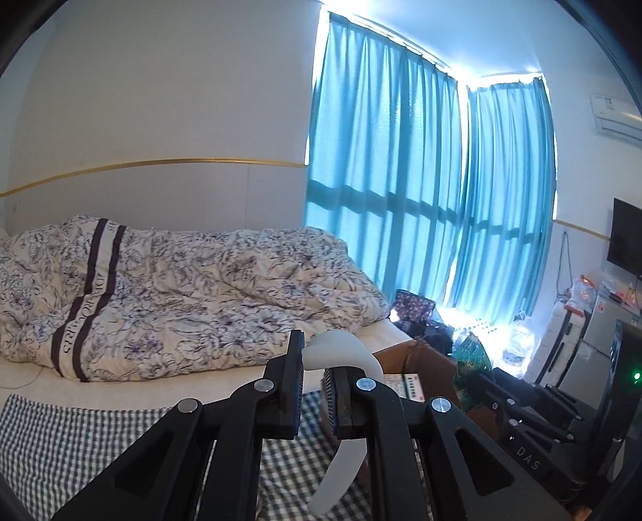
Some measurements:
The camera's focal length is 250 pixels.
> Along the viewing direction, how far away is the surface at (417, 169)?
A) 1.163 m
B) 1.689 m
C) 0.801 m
B) 1.689 m
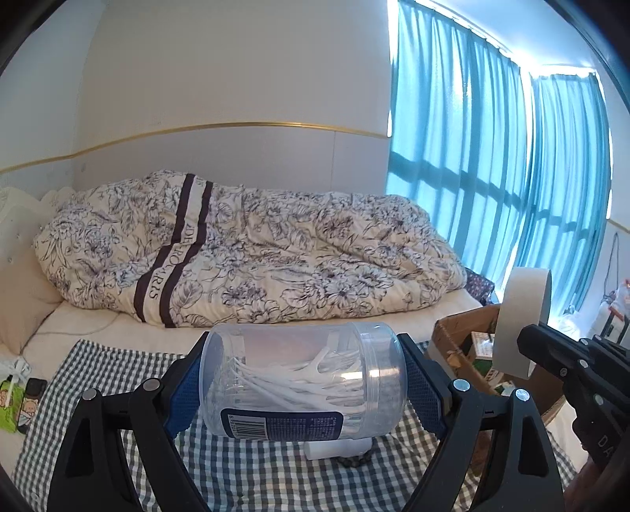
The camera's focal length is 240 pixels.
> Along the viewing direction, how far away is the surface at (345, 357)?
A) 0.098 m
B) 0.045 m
A) 0.098 m
